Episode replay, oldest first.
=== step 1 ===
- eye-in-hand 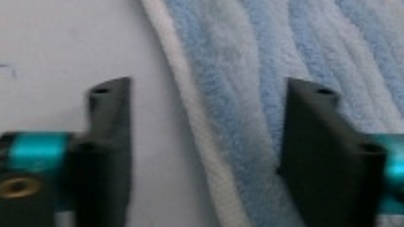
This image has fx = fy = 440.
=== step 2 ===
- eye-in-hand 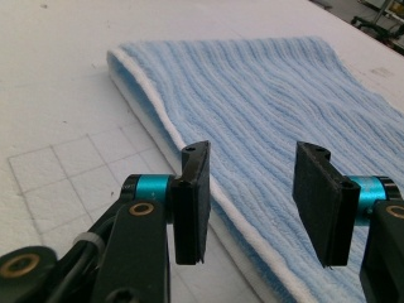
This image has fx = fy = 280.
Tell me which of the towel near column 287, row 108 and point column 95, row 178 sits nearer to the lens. point column 95, row 178
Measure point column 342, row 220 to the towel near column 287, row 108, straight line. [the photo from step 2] approx. 17.7 centimeters
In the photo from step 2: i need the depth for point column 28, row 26 approx. 23.6 centimeters
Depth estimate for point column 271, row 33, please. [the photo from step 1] approx. 14.0 centimeters
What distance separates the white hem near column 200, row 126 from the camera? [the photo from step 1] approx. 12.0 centimeters
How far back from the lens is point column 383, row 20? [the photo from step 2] approx. 309.6 centimeters
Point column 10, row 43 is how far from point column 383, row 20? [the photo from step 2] approx. 399.2 centimeters
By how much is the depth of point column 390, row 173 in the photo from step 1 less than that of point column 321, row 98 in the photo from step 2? 18.3 centimeters
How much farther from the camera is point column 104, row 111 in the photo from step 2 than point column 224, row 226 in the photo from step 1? 7.7 centimeters
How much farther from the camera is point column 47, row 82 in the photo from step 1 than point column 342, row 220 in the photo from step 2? 4.9 centimeters
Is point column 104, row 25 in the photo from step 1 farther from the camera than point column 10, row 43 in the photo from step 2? no
